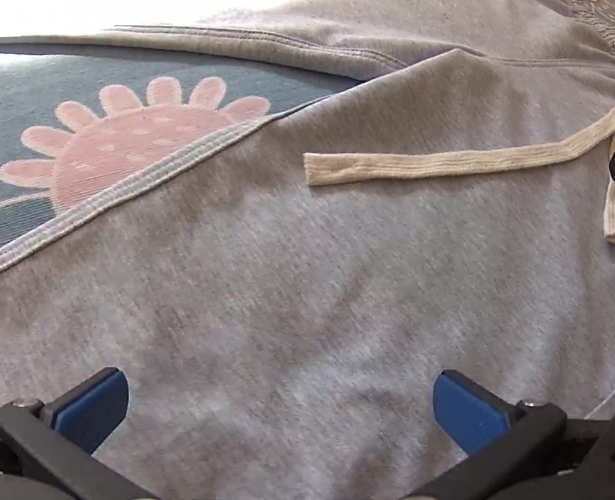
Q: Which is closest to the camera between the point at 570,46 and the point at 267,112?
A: the point at 267,112
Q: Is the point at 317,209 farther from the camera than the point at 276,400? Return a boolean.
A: true
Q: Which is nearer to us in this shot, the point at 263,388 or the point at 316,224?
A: the point at 263,388
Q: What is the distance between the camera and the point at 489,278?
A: roughly 21.8 cm
